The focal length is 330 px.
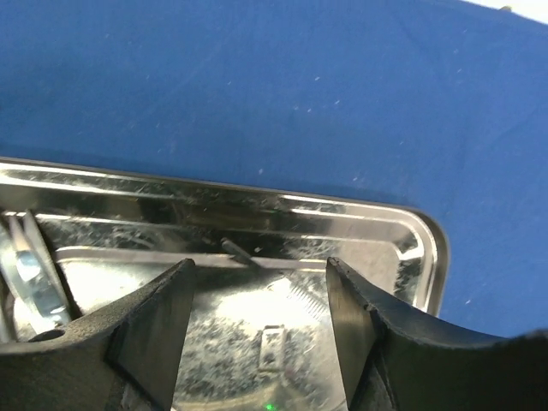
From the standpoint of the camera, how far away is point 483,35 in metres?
0.18

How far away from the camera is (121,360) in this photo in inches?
2.99

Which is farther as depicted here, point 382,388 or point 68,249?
point 68,249

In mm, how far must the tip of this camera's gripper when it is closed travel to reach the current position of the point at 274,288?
24

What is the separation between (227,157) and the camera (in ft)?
0.48

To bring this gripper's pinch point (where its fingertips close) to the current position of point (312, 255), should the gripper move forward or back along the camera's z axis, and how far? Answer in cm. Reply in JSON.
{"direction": "forward", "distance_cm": 2.0}

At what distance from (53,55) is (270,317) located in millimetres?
144

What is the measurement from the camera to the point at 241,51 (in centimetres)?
14.2

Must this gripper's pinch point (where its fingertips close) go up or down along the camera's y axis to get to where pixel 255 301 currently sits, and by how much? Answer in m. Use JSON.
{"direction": "down", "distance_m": 0.022}

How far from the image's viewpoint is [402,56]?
16.4cm

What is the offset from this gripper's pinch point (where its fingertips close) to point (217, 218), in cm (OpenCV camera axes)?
(-2.0, -2.0, 0.2)

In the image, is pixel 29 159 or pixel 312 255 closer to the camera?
pixel 29 159

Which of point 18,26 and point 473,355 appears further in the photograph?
point 18,26

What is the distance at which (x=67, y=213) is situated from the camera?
133mm

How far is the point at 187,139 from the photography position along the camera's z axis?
5.57 inches

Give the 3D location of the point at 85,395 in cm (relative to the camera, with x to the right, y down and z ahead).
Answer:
(-3.6, 3.5, 6.2)

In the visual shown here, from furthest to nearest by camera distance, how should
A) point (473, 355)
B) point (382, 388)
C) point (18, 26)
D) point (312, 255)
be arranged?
1. point (312, 255)
2. point (18, 26)
3. point (382, 388)
4. point (473, 355)

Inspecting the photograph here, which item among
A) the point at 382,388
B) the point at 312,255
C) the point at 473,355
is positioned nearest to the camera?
the point at 473,355

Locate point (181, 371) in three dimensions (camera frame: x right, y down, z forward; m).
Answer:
(-0.047, 0.078, 0.159)

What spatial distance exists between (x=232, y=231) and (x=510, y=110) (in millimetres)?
173

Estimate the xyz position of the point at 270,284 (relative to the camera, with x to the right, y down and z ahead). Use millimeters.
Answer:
(-5, 38, 165)

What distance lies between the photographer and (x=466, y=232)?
7.69 inches

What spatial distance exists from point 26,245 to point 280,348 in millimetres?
124

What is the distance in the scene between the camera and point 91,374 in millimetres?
64

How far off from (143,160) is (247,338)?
98mm

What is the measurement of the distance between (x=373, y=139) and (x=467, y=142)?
0.06 meters

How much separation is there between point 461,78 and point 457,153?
0.131ft
